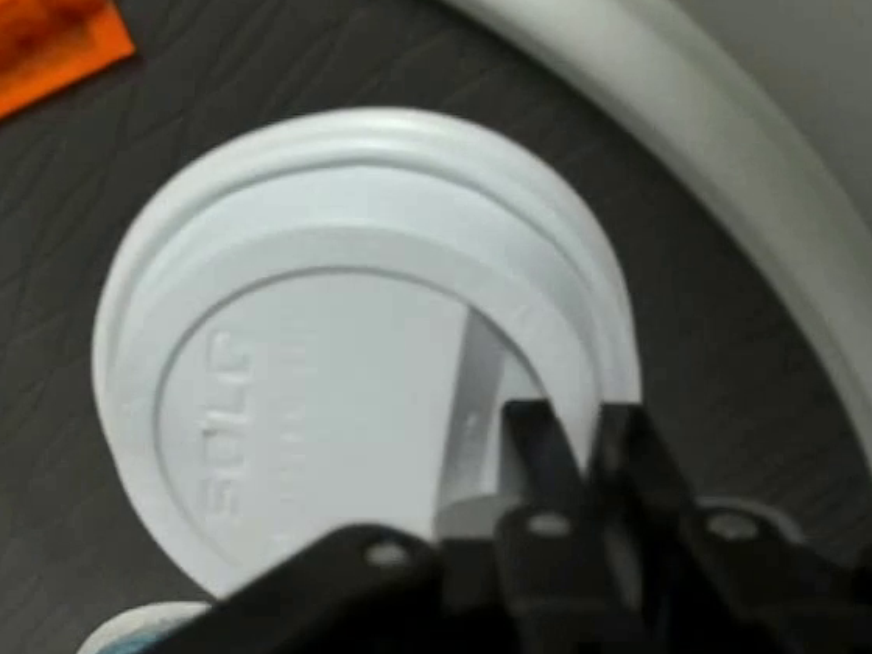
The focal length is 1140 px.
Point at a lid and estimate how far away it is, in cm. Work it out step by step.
Position in the image: (365, 282)
Edge pixels: (98, 405), (610, 252)
Size in the image = √((610 - 98)² + (405 - 252)²) = 534 px
True size ≈ 8.0 cm
Depth = focal length × true size / size in the image = 1140 × 8.0 / 534 = 17.1 cm
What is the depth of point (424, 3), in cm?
18.9
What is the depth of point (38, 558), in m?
0.254
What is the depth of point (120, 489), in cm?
24.4
